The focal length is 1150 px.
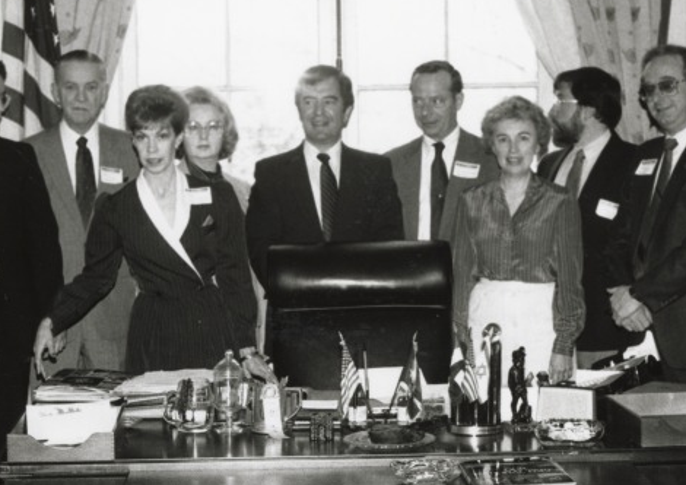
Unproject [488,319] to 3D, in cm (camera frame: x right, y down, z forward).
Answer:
(51, 27, 410)

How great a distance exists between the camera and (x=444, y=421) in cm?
324

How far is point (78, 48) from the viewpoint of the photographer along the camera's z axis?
4889mm

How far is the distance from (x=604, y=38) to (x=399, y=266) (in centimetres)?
208

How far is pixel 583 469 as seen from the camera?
2868mm

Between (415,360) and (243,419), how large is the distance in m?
0.50

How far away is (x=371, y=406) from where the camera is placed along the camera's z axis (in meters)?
3.29

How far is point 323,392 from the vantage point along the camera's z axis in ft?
11.7

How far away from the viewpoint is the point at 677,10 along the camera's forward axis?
515cm

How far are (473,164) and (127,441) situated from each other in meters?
2.20

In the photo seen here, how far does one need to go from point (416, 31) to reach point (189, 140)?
4.15 feet

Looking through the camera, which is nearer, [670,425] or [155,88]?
[670,425]

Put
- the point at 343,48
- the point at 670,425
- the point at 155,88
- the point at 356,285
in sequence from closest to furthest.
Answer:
the point at 670,425, the point at 356,285, the point at 155,88, the point at 343,48

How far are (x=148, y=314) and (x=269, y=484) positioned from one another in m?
1.31

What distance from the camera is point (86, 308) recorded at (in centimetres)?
376

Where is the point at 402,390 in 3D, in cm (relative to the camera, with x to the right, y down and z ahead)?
(16, 41, 316)

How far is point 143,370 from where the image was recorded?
3.96 m

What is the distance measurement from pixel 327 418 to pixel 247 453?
28cm

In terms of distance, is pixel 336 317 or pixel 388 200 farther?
pixel 388 200

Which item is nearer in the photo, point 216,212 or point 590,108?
point 216,212

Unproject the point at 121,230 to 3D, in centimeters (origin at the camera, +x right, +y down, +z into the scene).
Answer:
(-74, -4, 383)

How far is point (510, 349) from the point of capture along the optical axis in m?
4.06

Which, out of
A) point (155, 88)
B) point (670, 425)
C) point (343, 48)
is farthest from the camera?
point (343, 48)
